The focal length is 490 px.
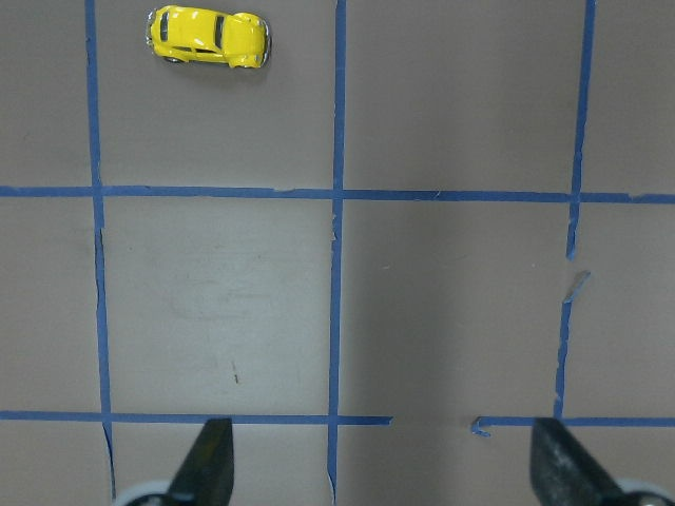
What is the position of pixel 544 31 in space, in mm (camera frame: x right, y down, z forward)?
(198, -216, 476)

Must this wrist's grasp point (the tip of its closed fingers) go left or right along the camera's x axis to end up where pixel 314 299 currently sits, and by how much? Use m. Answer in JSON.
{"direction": "left", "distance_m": 0.040}

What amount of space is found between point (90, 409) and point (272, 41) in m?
0.426

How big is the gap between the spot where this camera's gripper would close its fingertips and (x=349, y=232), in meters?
0.346

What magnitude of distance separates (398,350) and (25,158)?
42.4cm

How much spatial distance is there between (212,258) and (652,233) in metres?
0.454

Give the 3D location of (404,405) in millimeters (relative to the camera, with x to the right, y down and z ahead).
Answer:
(66, 164, 522)

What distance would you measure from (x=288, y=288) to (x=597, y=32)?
398 millimetres

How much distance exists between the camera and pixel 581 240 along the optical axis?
19.77 inches

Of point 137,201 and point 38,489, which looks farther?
point 38,489

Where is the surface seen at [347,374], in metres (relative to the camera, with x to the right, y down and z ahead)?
(0.005, 0.130, 0.517)

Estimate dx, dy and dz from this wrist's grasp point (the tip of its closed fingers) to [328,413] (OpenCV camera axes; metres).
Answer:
(-0.027, 0.115, 0.362)

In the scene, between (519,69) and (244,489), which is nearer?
(519,69)

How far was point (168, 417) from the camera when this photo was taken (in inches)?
20.50

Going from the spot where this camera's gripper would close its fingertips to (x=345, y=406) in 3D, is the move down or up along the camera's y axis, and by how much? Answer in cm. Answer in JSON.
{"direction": "down", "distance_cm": 10.6}

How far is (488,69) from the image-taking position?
0.479m

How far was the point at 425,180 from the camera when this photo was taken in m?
0.492

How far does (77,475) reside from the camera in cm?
52.7

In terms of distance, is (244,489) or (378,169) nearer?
(378,169)

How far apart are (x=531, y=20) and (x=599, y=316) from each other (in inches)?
12.16

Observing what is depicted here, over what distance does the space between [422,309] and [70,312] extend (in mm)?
365

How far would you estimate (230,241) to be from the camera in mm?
498

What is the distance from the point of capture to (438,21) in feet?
1.553

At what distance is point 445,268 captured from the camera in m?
0.504

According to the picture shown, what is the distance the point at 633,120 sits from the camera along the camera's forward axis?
0.487 m
